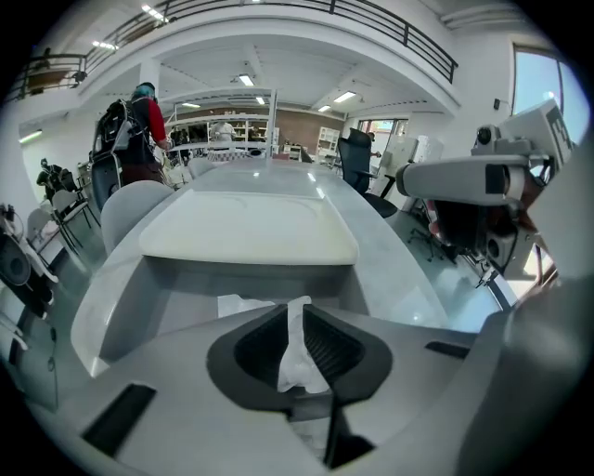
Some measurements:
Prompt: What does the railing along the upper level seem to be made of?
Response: Dark painted metal

Prompt: Judging by depth only, is point x=356, y=200 nearer to the viewer than the box located at x=249, y=234?
Response: no

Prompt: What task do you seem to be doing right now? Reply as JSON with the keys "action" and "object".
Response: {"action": "gripping and picking up", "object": "crumpled white tissue or cloth"}

Prompt: Depth estimate for point x=409, y=176, please. I need it in centimetres. Roughly is fine. Digits only.
Response: 8

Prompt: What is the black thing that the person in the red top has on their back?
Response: A backpack

